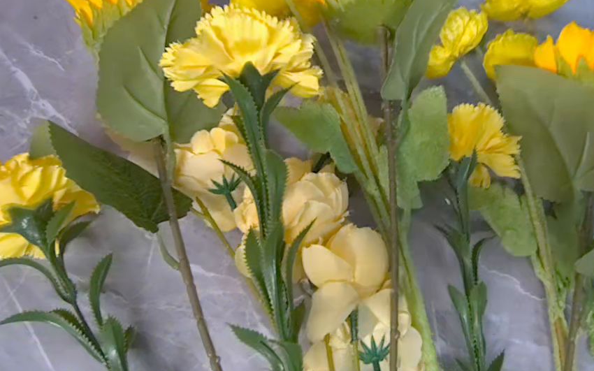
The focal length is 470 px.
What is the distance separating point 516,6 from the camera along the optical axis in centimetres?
31.9

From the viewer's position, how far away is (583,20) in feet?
1.092

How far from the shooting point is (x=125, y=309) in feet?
1.007

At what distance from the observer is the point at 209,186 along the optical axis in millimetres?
295

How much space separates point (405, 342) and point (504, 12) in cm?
23.5

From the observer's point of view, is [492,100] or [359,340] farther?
[492,100]

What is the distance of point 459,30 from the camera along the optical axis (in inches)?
11.11

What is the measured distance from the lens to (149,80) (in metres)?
0.283

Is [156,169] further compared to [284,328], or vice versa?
[156,169]

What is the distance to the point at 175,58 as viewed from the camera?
22.9 cm

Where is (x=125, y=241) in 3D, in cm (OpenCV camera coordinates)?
(-9.8, 3.1, 32.2)

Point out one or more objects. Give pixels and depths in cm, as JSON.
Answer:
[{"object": "yellow flowers", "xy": [335, 116], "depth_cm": 28.5}]

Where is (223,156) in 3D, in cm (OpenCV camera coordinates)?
(-3.8, -1.6, 28.8)

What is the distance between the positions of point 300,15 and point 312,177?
0.398ft

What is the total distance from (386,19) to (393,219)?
0.110 meters

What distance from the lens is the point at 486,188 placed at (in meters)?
0.286

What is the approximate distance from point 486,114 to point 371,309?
4.74 inches

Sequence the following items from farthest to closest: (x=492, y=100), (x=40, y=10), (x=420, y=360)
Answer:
(x=40, y=10) → (x=492, y=100) → (x=420, y=360)
